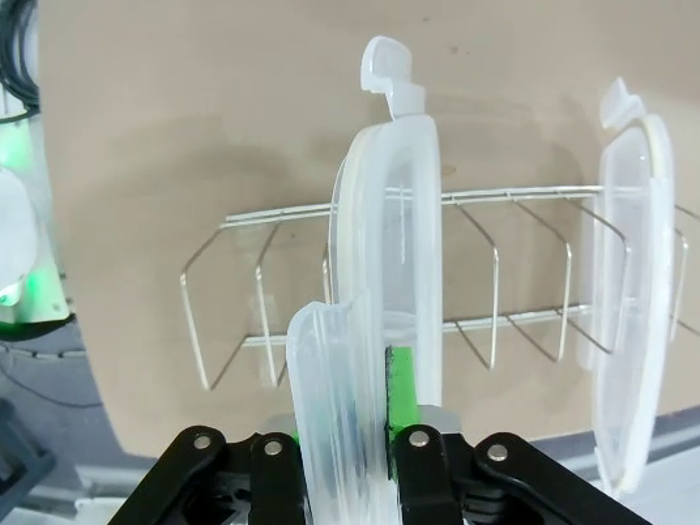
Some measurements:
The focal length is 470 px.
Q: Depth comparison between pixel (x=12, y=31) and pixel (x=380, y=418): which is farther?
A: Checking pixel (x=12, y=31) against pixel (x=380, y=418), the farther from the camera turns out to be pixel (x=12, y=31).
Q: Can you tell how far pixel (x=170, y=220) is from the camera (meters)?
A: Relative to the camera, pixel (x=170, y=220) sits at a depth of 0.310 m.
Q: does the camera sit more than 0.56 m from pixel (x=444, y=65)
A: no
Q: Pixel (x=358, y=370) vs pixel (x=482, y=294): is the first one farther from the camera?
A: no
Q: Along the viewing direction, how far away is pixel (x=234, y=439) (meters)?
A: From the lens, pixel (x=234, y=439) is about 0.362 m away.
